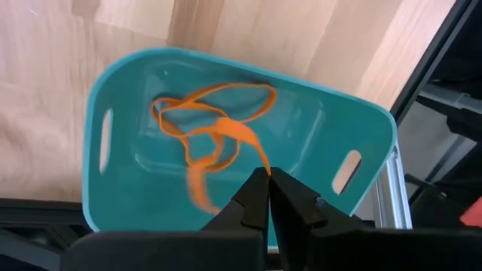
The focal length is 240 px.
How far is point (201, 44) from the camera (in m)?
0.14
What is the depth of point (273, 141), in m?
0.19
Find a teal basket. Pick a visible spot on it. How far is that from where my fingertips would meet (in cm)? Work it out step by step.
Where the fingertips would meet: pixel (265, 180), depth ≈ 11.0 cm
Teal basket: pixel (316, 143), depth ≈ 18.8 cm
Forward = object depth - fingertip depth = 18.8 - 11.0 = 7.8 cm
Right of the fingertips ≈ 4.6 cm
Down from the fingertips ≈ -1.5 cm
Straight-line distance = √(forward² + right² + down²) = √(7.8² + 4.6² + (-1.5)²) = 9.2 cm
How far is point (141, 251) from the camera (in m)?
0.04
